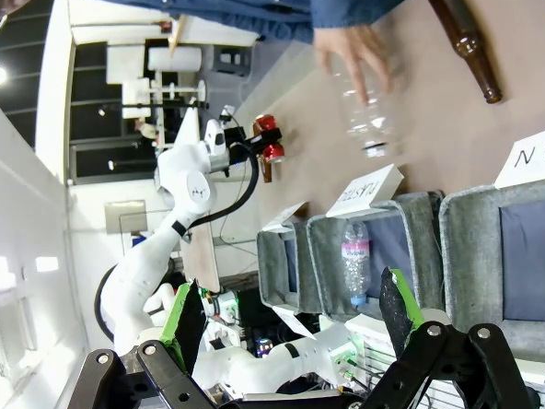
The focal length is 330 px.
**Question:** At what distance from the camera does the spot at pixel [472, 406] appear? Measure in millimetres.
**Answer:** 79 millimeters

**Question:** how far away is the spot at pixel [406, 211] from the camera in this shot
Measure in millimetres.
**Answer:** 443 millimeters

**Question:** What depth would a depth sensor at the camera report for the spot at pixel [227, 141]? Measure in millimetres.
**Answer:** 836 millimeters

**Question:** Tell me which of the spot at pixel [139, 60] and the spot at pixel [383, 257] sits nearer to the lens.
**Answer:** The spot at pixel [383, 257]

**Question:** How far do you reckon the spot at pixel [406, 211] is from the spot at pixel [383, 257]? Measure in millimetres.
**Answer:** 190 millimeters

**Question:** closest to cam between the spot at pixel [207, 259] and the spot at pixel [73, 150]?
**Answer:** The spot at pixel [207, 259]

